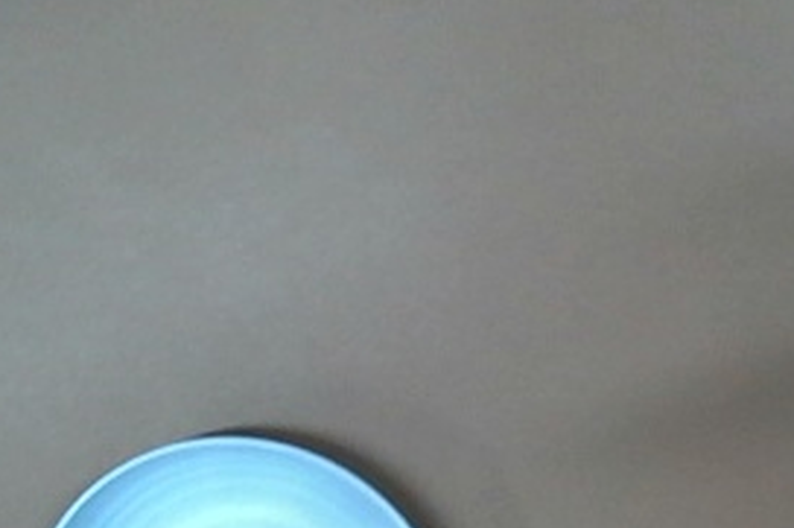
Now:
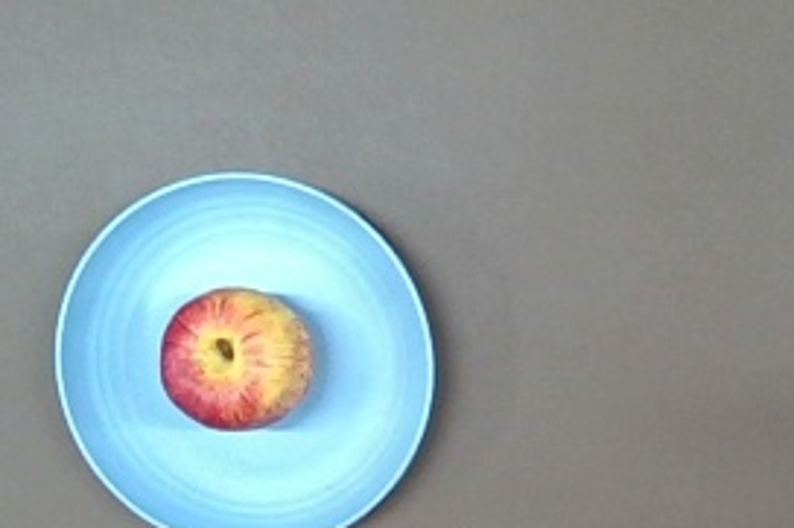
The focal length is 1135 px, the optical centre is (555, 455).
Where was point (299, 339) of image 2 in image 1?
out of view
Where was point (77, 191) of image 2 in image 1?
[1, 514]
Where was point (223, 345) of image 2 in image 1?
out of view
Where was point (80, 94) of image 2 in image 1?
out of view
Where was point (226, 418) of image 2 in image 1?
out of view
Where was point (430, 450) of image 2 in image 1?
out of view
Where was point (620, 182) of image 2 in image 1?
[571, 307]
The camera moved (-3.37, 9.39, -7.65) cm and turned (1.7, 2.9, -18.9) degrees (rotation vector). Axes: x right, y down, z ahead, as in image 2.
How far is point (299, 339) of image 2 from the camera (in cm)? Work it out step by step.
Match in image 1: out of view, so can't triangulate
Estimated depth ≈ 56.4 cm
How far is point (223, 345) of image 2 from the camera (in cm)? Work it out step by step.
Match in image 1: out of view, so can't triangulate
Estimated depth ≈ 55.4 cm
